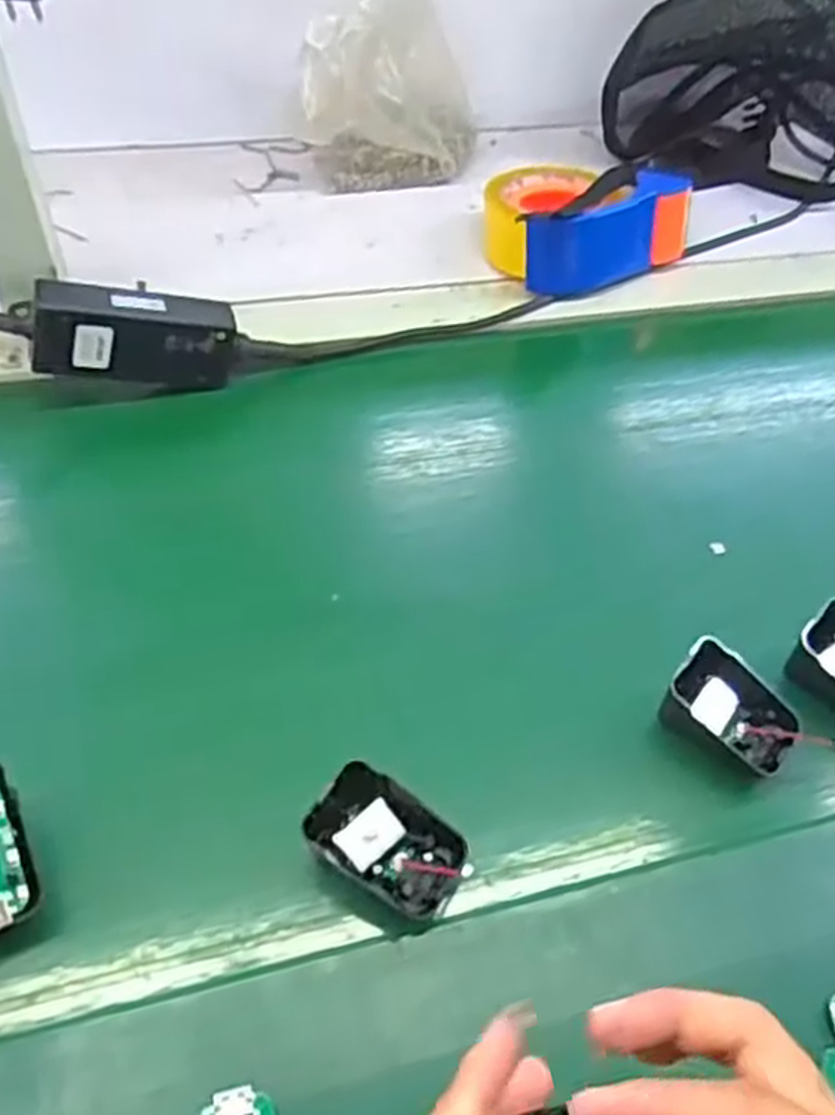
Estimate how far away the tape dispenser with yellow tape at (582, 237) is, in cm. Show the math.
Endpoints: (485, 231), (687, 234)
Physical span: about 15.7 cm
Span in the image = sqrt((687 - 485)^2 + (234 - 231)^2) = 202 px
Focal length: about 970 px
Depth = focal length * physical span / span in the image = 970 * 15.7 / 202 = 75.4 cm
